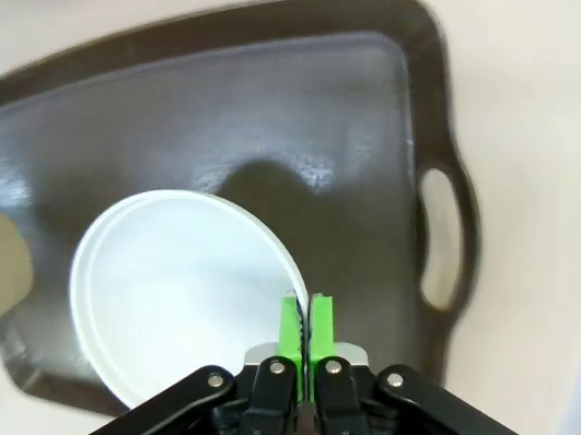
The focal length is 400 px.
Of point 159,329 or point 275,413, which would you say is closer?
point 275,413

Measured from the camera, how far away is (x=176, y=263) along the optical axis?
17.9 centimetres

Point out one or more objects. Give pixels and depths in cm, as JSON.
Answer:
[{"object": "tray", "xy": [275, 105], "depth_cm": 24.0}]

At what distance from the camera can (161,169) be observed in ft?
0.88

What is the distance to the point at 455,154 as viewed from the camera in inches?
8.63

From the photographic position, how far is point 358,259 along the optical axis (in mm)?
252

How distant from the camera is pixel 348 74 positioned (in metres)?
0.23

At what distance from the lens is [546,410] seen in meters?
0.24

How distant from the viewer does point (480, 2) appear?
19.7cm

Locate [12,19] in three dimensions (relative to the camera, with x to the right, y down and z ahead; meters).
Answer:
(-0.261, -0.187, 0.276)

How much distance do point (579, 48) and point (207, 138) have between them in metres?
0.25

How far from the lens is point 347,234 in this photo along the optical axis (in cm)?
25.0

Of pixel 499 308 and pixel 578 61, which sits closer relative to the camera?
pixel 578 61

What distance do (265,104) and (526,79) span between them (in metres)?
0.16

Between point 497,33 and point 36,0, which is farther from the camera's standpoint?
point 36,0

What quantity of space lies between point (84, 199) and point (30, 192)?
73 millimetres

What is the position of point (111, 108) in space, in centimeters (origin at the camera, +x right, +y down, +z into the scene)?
(-13.2, -8.0, 26.7)

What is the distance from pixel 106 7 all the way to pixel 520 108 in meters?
0.30
